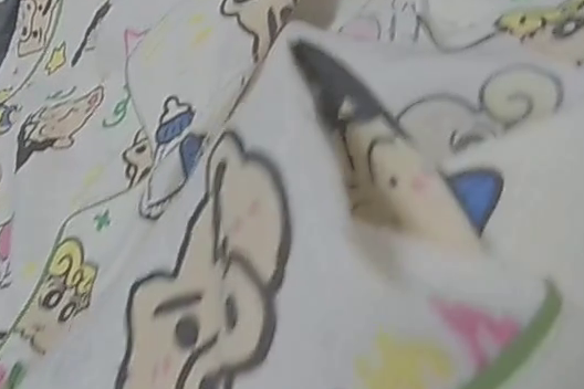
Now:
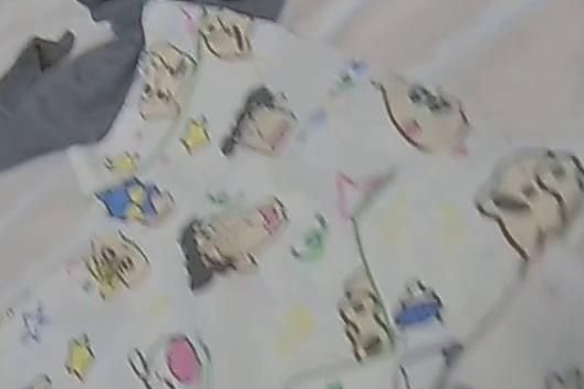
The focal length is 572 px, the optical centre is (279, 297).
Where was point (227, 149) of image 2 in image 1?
[75, 60]
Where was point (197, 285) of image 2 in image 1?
[19, 166]
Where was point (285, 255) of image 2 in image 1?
[97, 127]
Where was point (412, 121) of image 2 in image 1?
out of view
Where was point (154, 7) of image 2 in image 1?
out of view
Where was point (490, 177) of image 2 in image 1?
out of view
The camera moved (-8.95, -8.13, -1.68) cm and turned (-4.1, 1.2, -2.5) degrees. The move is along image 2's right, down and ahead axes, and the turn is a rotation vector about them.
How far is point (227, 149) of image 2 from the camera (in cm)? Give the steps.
Same point in image 1: (75, 60)
Lens distortion: too large to triangulate
Depth ≈ 31.0 cm
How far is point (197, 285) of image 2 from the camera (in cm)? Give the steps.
Same point in image 1: (19, 166)
Lens distortion: too large to triangulate
Depth ≈ 27.1 cm
